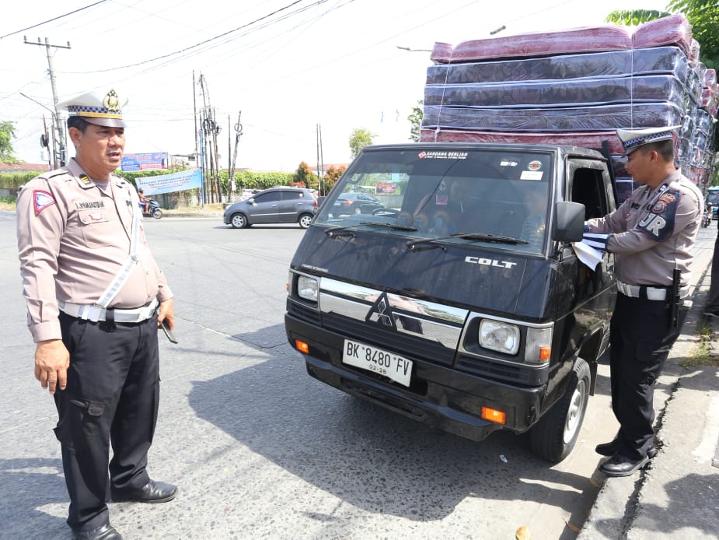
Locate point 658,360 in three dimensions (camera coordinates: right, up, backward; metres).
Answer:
(1.75, -0.53, -2.81)

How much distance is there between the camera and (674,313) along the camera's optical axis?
8.98 ft

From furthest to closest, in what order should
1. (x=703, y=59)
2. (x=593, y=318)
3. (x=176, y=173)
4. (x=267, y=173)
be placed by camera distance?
(x=267, y=173)
(x=176, y=173)
(x=703, y=59)
(x=593, y=318)

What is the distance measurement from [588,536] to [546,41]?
153 inches

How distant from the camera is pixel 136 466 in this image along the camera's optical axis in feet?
8.22

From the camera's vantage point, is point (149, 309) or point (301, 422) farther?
point (301, 422)

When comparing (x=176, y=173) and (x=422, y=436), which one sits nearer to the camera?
(x=422, y=436)

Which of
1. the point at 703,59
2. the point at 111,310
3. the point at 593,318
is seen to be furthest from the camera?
the point at 703,59

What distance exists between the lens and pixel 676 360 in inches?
190

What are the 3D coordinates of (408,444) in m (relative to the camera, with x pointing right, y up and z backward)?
(0.32, -1.14, -3.18)

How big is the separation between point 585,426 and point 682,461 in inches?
31.1

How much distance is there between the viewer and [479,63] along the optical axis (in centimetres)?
453

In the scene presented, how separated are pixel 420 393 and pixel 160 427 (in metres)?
1.82

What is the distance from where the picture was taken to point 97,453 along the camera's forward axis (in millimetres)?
2186

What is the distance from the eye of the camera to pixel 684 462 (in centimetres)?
290

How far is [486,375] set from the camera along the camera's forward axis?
2440 millimetres

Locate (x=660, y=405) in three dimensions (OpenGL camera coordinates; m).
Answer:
(2.35, -1.06, -3.77)

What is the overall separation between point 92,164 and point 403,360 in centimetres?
179

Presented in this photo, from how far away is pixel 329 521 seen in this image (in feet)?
7.95

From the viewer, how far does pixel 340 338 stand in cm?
291

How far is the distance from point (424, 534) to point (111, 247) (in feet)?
6.58

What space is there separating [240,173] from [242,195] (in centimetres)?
1020

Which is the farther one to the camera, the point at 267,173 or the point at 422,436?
the point at 267,173
